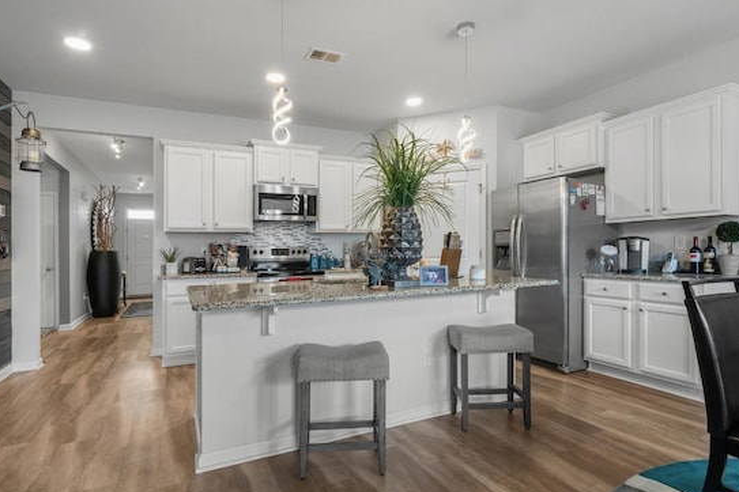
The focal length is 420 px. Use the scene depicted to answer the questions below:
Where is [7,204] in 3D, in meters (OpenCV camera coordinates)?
(-3.37, -0.39, 3.84)

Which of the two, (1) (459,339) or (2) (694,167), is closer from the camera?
(1) (459,339)

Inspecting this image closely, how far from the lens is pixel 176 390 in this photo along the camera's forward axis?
11.1ft

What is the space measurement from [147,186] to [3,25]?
663 centimetres

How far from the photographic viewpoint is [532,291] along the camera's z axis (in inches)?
166

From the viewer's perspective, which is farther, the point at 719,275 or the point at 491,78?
the point at 491,78

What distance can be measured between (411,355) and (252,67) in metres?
2.75

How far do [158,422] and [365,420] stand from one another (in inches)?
56.0

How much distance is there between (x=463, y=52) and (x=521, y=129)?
6.16ft

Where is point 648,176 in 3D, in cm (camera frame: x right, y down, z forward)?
(239, -60, 374)

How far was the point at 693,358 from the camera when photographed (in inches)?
126

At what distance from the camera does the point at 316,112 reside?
487 centimetres

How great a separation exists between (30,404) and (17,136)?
2.61 meters

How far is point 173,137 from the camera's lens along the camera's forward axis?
15.4 ft

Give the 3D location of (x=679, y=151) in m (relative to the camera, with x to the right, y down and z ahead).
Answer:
(2.49, -0.76, 3.52)

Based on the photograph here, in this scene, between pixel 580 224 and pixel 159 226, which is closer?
pixel 580 224

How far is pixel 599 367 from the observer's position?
3.95 meters

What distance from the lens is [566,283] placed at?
3.91 metres

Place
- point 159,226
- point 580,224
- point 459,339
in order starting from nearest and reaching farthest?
point 459,339
point 580,224
point 159,226

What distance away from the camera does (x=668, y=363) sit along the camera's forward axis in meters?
3.33

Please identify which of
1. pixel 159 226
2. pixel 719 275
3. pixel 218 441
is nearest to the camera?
pixel 218 441

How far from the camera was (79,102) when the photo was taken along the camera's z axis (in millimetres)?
4283

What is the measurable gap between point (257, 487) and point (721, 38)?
4.53 m
